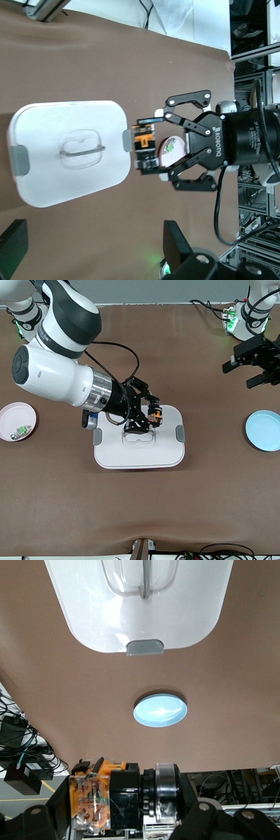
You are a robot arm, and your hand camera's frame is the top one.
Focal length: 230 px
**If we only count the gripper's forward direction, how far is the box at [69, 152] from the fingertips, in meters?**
Approximately 0.395 m.

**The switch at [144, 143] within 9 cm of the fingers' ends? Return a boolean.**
false

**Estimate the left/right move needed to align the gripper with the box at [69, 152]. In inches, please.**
3.4 in left to line up with the box at [69, 152].

